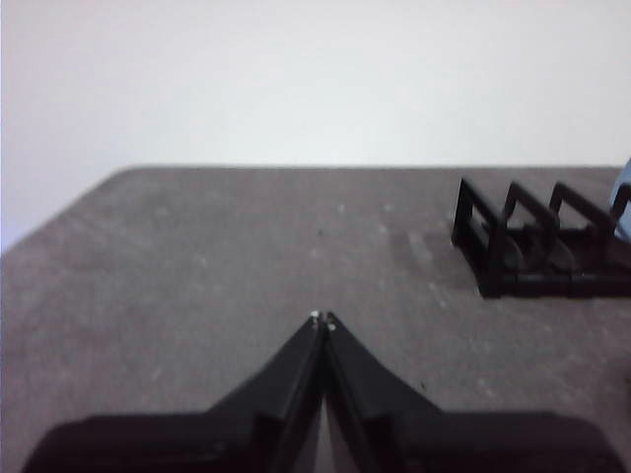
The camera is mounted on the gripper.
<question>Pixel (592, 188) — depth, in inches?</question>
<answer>about 27.1 in</answer>
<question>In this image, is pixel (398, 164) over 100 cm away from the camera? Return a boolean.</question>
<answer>false</answer>
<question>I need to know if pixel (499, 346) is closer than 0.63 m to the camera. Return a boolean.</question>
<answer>true</answer>
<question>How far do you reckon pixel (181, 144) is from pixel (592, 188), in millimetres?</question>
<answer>about 656 mm</answer>
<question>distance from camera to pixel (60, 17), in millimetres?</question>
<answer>about 664 mm</answer>
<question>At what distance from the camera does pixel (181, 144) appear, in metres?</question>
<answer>about 0.753 m</answer>
